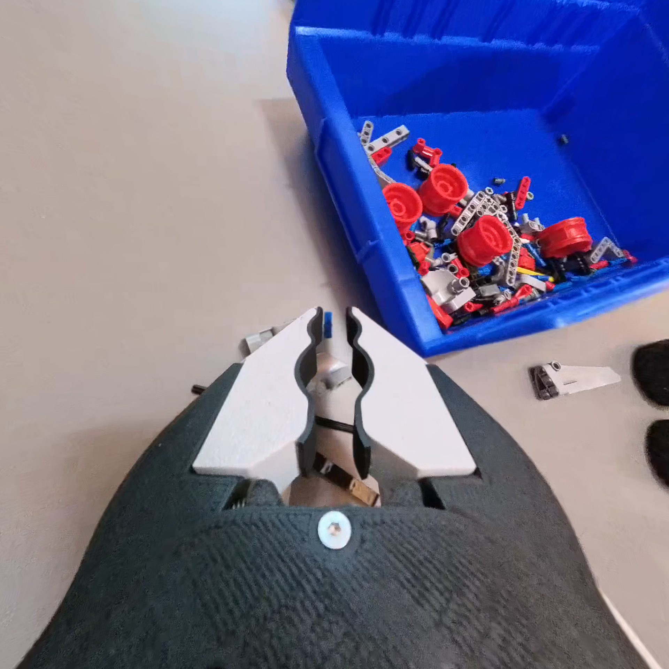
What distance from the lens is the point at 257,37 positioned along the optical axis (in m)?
0.221

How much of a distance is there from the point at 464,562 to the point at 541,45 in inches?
13.88

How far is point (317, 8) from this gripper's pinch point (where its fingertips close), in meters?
0.167

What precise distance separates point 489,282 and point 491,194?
85 millimetres

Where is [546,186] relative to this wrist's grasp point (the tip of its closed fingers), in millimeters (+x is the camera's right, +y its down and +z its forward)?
(199, -125, 111)

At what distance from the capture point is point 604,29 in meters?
0.230

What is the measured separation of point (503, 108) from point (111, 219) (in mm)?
346

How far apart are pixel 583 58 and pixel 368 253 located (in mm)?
302

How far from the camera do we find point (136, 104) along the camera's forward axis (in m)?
0.182

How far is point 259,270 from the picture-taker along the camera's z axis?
176mm

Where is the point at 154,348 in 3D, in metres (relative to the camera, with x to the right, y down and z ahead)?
(-0.096, 0.008, 0.151)

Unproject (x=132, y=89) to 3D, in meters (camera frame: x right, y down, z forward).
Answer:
(-0.132, -0.160, 0.183)

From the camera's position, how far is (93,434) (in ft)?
0.442

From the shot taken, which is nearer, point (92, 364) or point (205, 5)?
point (92, 364)

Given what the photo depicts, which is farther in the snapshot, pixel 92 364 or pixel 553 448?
pixel 553 448

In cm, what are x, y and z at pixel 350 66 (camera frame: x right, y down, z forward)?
(1.1, -17.8, 18.6)

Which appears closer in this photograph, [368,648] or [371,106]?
[368,648]

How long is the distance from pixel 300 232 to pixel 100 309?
123 mm

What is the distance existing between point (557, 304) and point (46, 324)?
0.777 ft

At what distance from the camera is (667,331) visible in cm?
26.0

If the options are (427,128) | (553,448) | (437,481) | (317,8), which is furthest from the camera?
(427,128)

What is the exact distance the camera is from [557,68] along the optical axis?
250 mm

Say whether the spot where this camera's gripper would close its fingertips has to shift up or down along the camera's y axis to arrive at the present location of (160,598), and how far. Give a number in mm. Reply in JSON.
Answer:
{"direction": "down", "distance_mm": 54}

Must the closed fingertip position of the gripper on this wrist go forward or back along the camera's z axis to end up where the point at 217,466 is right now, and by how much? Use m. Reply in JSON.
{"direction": "back", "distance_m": 0.089}

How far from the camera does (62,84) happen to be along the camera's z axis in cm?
17.2

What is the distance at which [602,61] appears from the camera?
0.247m

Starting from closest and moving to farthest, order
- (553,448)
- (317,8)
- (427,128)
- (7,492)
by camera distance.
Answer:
1. (7,492)
2. (317,8)
3. (553,448)
4. (427,128)
